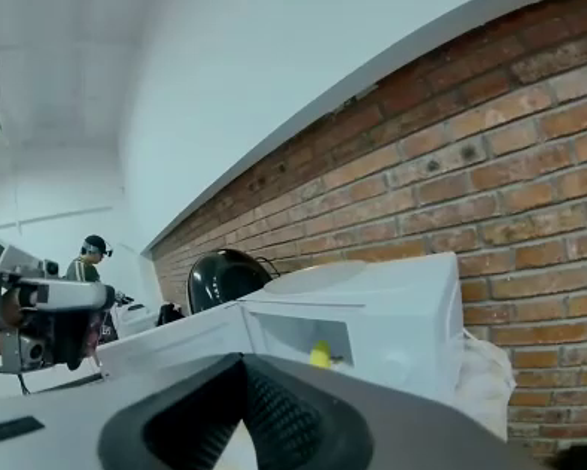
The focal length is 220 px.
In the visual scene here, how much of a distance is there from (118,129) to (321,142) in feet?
9.463

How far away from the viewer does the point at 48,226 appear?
1.653 meters

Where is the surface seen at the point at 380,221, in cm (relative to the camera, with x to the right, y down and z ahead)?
(22.6, -3.4, 58.3)

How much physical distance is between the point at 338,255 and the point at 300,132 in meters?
0.403

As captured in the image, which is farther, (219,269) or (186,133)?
(186,133)

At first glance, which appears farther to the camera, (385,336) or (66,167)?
(66,167)

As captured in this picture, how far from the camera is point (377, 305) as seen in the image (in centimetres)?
29.6

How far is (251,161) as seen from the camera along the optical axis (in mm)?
765

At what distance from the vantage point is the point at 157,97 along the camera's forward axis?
3.676ft

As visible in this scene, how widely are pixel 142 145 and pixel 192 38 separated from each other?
1.055 metres

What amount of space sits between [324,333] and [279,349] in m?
0.139

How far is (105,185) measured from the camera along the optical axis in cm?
218.8

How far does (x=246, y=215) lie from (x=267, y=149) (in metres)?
0.343

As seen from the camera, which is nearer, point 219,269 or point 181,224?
point 219,269

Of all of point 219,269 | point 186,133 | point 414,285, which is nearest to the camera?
point 414,285

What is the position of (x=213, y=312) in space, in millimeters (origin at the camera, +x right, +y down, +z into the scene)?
(-181, 182, 485)

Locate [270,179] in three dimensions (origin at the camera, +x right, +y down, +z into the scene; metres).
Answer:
(-0.082, -0.205, 0.822)

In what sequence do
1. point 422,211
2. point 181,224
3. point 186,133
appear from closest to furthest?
point 422,211 → point 186,133 → point 181,224

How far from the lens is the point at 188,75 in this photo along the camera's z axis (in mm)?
829

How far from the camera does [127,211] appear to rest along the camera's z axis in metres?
2.338

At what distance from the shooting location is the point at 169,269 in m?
1.968

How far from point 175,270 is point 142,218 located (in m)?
0.622

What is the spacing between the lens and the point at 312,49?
450 mm
